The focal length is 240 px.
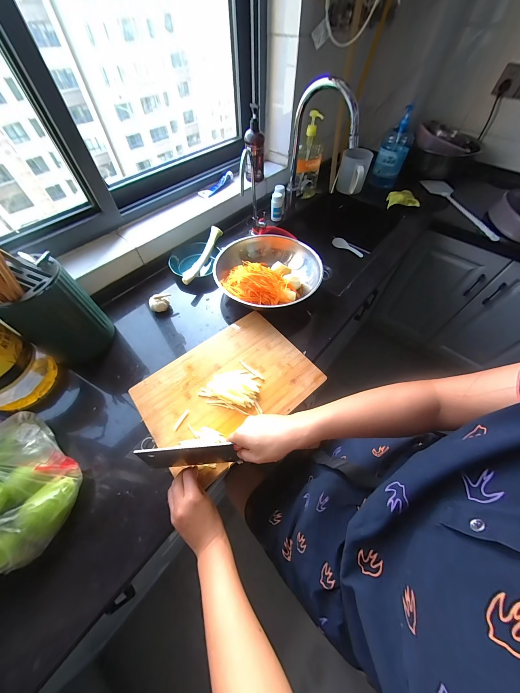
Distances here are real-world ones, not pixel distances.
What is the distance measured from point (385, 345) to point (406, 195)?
2.296ft

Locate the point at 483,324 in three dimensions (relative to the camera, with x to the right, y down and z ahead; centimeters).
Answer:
(103.2, -10.4, 110.0)

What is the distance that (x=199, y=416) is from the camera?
0.503 meters

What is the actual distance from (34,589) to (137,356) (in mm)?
438

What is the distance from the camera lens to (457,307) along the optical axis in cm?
110.0

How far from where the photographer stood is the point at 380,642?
0.226m

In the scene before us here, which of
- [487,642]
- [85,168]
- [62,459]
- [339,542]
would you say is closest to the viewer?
[487,642]

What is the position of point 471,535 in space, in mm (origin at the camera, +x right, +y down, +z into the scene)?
(164, 147, 185)

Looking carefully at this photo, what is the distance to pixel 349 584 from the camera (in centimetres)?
27.3

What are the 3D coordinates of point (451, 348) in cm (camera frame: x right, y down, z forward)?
(99.1, 0.9, 123.1)

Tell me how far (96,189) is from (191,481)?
2.539 ft

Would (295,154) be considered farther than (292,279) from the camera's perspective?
Yes

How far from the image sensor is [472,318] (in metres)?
1.102

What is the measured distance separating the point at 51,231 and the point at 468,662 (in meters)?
0.997

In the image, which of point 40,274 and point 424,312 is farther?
point 424,312

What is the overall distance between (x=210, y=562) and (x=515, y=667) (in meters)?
0.319

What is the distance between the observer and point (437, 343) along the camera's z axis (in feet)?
4.138

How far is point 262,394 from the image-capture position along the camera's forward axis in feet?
1.735

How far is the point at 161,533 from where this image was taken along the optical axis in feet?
1.338

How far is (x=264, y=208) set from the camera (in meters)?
1.006

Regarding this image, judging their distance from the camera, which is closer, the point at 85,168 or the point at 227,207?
the point at 85,168

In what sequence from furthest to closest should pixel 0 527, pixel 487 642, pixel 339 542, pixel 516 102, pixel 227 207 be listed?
pixel 516 102
pixel 227 207
pixel 0 527
pixel 339 542
pixel 487 642

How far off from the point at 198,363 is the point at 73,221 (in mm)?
548
